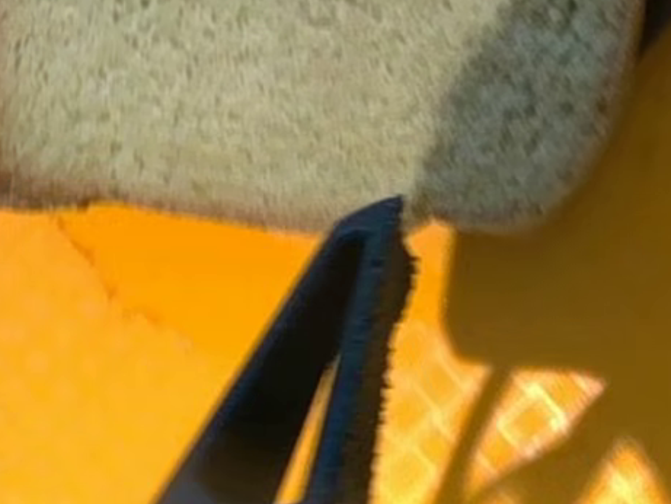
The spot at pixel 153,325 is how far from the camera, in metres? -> 0.246 metres
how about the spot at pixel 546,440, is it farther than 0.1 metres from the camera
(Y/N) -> Y
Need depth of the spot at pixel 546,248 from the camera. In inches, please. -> 8.4 inches
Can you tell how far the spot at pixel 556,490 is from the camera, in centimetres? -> 21.8 centimetres
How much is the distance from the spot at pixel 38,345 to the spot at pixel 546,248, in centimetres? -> 13.3 centimetres
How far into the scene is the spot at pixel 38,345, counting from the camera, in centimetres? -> 25.7 centimetres
